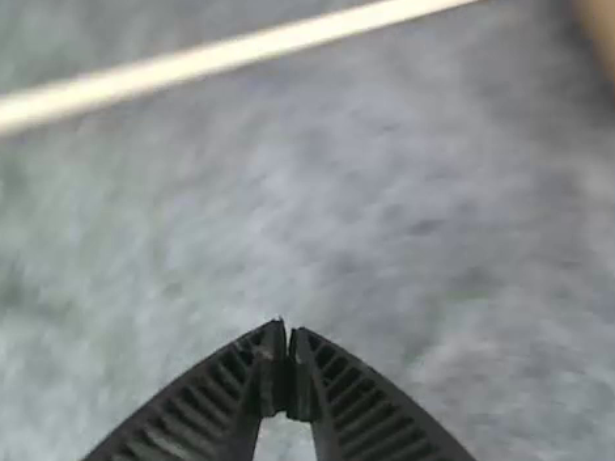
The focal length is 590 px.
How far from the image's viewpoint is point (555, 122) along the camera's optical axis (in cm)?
15.9

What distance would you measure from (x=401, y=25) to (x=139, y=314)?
10.0cm

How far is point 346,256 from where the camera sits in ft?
0.51

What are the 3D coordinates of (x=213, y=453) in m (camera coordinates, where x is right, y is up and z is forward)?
(-0.014, -0.034, 0.091)

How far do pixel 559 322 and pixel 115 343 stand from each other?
116mm

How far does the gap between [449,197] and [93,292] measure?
0.310ft

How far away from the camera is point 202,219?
0.15 meters

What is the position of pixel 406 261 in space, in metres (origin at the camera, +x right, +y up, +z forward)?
(0.026, -0.008, 0.156)

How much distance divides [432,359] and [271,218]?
2.22 inches

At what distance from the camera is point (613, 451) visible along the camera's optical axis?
0.16 m

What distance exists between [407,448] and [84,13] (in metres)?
0.13

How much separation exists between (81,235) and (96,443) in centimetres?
5.2

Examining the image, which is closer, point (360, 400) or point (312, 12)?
point (360, 400)

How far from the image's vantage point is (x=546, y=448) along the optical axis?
15.9 centimetres

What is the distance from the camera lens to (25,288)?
0.486 ft

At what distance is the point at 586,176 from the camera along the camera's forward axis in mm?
160

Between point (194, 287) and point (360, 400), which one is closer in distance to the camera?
point (360, 400)

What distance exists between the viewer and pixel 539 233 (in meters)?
0.16

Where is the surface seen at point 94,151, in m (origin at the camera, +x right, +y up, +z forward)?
(-0.053, 0.020, 0.150)

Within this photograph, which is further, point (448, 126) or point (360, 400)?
point (448, 126)

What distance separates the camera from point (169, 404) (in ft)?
0.33
